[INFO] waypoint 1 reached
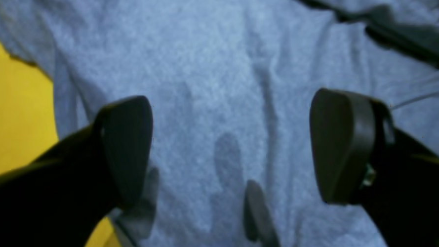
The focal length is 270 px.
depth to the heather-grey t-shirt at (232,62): 0.259 m
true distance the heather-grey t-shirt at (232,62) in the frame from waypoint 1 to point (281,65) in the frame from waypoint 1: 0.049 m
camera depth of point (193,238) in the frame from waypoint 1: 0.200 m
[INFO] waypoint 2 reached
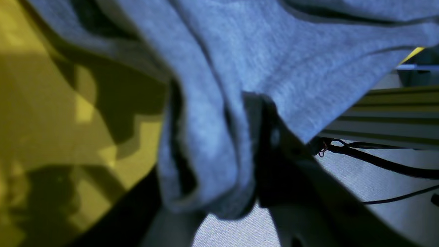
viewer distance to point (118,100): 0.153 m
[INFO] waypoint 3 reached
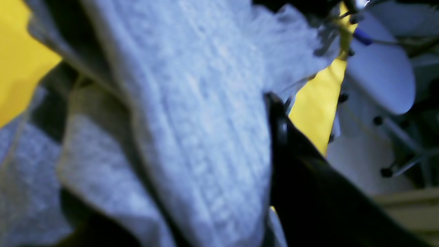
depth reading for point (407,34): 1.196 m
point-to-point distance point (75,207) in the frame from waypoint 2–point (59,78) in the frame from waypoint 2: 0.069 m
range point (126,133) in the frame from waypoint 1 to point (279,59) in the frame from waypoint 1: 0.209 m
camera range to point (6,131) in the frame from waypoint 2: 0.138 m
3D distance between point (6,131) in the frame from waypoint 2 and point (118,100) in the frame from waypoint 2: 0.053 m
